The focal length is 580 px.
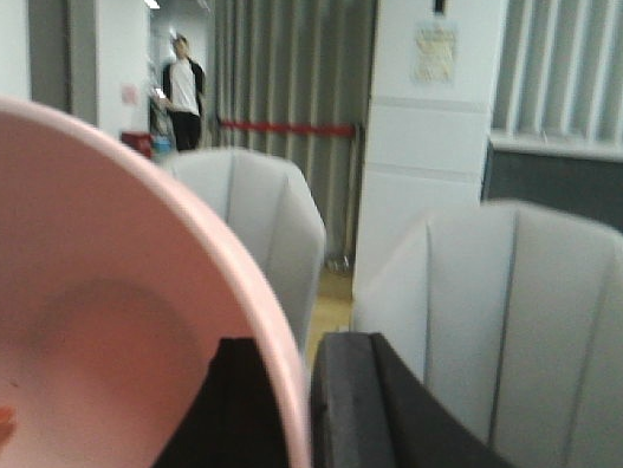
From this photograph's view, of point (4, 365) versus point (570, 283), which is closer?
point (4, 365)

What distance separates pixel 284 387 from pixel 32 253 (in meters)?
0.087

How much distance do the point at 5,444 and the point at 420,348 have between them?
2.878 feet

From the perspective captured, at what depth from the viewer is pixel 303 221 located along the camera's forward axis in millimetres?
1400

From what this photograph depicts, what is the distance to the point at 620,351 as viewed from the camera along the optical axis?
87.2 centimetres

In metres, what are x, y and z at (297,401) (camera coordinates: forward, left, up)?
(0.086, 0.002, -0.024)

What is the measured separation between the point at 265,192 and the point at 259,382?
4.576 ft

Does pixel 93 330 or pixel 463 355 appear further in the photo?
pixel 463 355

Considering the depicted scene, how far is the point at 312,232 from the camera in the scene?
138.4 cm

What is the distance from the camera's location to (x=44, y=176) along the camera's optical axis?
0.395ft

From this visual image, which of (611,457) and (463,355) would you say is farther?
(463,355)

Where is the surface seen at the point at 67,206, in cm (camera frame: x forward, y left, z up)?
(12.7, 5.4, 0.6)

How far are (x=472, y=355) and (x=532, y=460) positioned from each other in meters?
0.181

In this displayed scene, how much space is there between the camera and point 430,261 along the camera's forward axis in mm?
995

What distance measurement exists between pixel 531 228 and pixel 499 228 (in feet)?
0.165

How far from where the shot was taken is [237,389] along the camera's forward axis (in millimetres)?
89

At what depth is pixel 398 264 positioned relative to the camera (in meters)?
0.979

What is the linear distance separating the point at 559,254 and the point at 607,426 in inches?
10.33

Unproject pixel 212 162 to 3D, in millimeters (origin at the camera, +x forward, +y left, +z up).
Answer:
(1505, 259, 187)

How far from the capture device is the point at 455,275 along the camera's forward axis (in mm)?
994

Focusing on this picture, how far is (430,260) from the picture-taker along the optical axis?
99.5 cm

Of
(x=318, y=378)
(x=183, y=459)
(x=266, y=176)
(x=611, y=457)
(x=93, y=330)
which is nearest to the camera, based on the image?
(x=183, y=459)

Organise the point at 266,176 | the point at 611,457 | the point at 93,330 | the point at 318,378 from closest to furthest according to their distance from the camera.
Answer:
the point at 318,378
the point at 93,330
the point at 611,457
the point at 266,176
